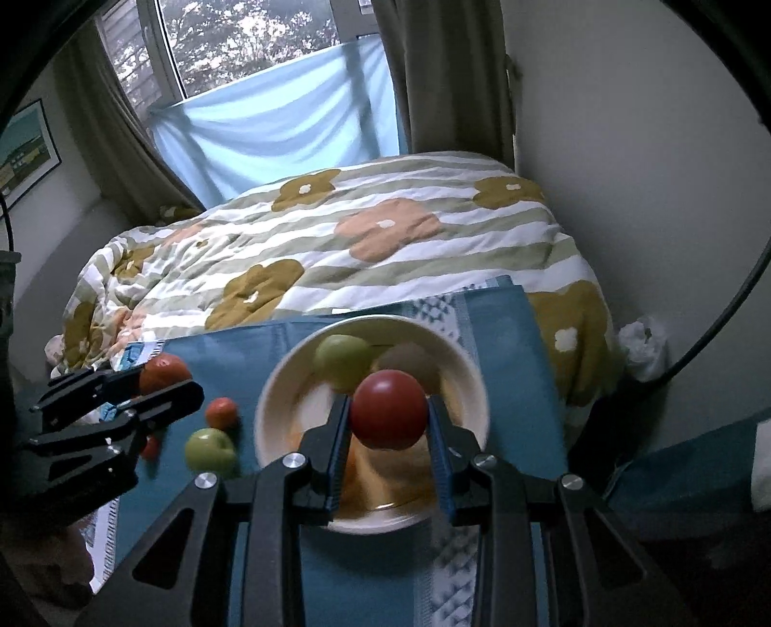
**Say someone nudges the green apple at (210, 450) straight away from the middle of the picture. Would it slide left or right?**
Left

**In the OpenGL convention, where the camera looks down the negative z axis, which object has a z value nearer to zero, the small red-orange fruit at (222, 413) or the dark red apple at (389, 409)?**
The dark red apple

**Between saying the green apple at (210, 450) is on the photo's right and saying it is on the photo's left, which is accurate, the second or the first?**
The second

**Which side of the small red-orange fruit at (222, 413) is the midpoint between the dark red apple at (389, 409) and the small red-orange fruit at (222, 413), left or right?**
Right

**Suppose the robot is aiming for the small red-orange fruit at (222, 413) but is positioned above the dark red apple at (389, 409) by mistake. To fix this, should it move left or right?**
Left

